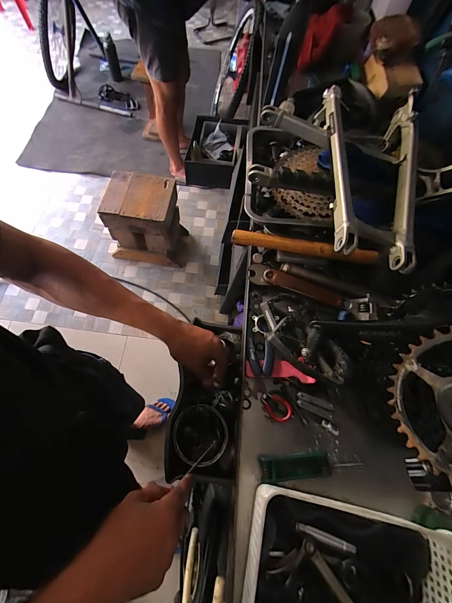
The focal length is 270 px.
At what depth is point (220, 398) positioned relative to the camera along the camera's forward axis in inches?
20.57

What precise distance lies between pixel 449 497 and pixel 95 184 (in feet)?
6.46

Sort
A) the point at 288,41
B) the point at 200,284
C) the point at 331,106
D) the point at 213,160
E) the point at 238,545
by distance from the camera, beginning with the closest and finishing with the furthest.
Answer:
the point at 238,545 < the point at 331,106 < the point at 288,41 < the point at 213,160 < the point at 200,284

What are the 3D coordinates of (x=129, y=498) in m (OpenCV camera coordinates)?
(-0.121, 0.240, 0.333)

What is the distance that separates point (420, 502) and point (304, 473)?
186 millimetres

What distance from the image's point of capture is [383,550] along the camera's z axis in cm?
40.0

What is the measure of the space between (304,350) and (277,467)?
179 mm

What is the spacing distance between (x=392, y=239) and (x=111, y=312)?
0.43 metres

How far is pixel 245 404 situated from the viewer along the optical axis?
0.47 metres

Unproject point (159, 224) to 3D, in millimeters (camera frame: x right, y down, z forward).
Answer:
(-303, -338, 1167)

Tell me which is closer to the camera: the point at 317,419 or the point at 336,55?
the point at 317,419

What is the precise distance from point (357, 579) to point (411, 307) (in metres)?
0.38

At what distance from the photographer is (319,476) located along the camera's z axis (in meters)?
0.43

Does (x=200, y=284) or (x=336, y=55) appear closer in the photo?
(x=336, y=55)

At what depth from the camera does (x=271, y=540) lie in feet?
1.24

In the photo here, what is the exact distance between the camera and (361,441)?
48.3cm

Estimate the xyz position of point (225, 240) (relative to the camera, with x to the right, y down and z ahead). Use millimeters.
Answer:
(-9, -187, 833)

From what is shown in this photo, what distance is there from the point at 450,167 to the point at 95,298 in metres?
0.66

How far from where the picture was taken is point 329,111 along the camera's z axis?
1.765 feet

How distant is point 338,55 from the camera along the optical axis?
855 millimetres

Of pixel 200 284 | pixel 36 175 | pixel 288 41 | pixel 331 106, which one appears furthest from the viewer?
pixel 36 175

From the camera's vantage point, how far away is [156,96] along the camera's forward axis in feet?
4.16

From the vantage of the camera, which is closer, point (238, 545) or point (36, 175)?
point (238, 545)
